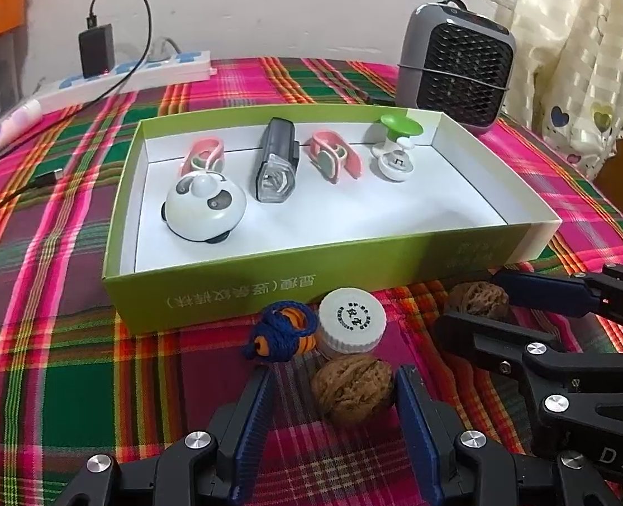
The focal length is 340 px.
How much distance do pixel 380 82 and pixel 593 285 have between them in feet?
1.327

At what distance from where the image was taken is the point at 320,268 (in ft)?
0.439

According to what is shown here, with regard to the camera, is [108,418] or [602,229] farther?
[602,229]

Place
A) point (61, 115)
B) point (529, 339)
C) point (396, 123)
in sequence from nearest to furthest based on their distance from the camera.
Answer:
point (529, 339) → point (396, 123) → point (61, 115)

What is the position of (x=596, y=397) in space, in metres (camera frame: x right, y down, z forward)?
(0.075, 0.036, 0.061)

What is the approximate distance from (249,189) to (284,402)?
0.434ft

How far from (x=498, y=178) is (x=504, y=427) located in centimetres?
17.3

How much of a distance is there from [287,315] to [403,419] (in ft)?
0.189

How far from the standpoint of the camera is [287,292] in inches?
5.43

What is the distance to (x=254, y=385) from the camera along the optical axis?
10.3 cm

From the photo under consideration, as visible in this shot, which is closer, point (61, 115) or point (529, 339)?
point (529, 339)

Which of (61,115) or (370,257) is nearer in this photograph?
(370,257)

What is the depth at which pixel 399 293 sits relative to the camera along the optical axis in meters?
0.160

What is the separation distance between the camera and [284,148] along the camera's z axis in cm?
19.7

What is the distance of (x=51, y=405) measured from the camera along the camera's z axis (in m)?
0.102

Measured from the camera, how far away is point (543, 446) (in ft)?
0.216

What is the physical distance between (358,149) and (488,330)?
18.4 centimetres

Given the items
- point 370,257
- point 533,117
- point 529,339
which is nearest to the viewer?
point 529,339

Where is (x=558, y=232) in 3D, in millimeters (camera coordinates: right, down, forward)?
(196, -21, 224)

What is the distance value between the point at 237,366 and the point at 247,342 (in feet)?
0.038

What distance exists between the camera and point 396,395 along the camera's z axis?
0.353 feet

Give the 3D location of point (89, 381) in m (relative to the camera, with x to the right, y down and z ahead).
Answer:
(-0.092, 0.050, 0.113)

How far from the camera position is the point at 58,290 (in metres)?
0.141
